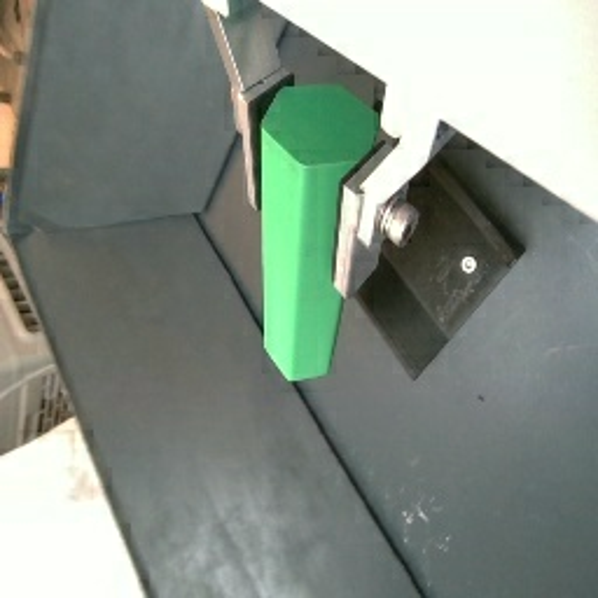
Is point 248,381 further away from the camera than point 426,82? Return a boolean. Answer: True
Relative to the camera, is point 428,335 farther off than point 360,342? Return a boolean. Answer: False
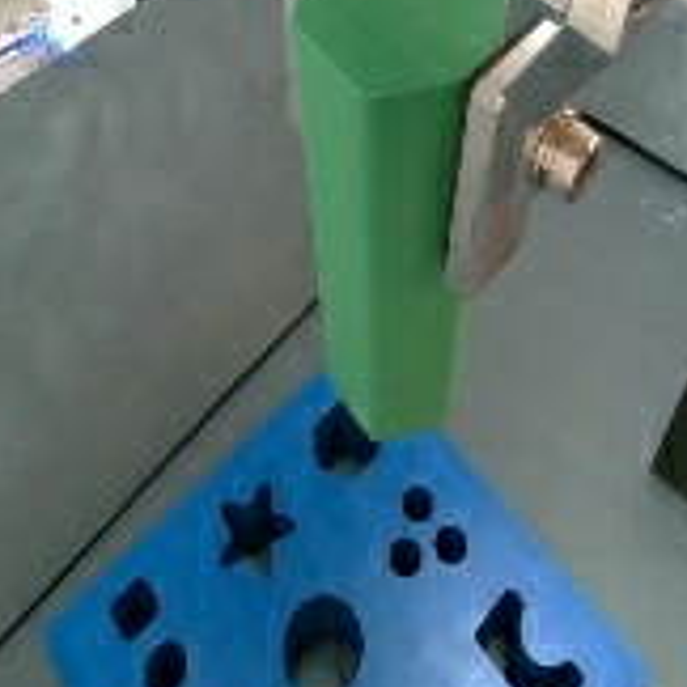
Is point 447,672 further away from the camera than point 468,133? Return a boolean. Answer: True
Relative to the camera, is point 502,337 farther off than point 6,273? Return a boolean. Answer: True
